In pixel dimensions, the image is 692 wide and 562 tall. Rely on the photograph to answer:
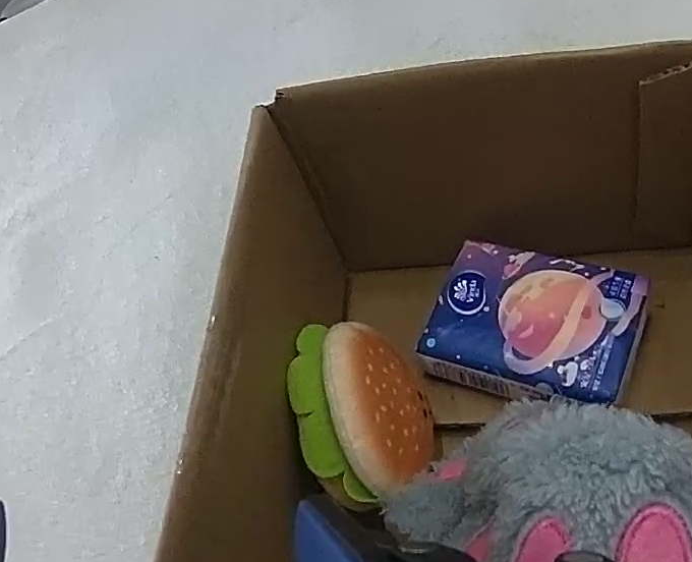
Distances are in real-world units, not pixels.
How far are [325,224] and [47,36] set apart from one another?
1.295 feet

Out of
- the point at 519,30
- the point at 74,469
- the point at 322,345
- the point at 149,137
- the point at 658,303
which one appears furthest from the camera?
the point at 149,137

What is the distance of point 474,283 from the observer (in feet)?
0.81

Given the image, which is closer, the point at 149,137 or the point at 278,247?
the point at 278,247

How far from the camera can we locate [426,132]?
0.23 m

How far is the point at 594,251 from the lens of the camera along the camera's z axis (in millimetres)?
268

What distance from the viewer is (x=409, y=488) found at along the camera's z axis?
20.7 cm

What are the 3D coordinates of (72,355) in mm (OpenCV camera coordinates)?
(-127, 35, 337)

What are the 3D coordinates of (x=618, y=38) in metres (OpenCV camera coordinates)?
(0.142, -0.120, 0.352)

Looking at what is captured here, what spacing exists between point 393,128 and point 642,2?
21.7 cm

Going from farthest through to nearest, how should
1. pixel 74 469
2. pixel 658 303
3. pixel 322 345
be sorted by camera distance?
pixel 74 469 > pixel 658 303 > pixel 322 345

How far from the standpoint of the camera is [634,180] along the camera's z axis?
0.24 metres

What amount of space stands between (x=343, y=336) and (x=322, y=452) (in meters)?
0.04

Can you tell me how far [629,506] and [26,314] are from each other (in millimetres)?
319

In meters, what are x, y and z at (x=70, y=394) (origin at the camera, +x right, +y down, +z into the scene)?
(-0.123, 0.051, 0.323)

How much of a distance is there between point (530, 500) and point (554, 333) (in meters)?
0.08

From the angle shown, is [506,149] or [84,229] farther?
[84,229]

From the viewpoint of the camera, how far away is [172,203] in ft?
1.24

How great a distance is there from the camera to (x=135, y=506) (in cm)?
27.7

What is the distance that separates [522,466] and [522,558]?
0.02m

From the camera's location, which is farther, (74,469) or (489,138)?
(74,469)

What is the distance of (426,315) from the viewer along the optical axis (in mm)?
271

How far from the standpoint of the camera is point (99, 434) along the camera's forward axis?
30.4 cm
